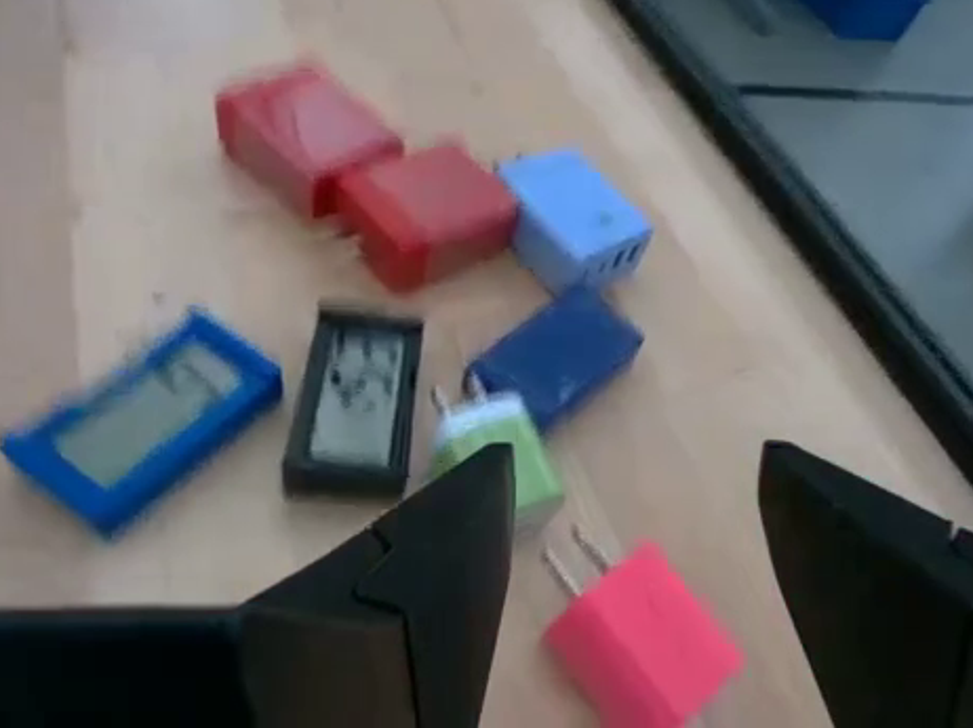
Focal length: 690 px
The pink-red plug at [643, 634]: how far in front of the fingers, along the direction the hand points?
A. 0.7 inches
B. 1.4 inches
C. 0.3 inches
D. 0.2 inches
B
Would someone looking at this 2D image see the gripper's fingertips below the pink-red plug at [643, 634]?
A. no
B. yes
A
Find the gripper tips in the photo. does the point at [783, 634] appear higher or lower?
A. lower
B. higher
A
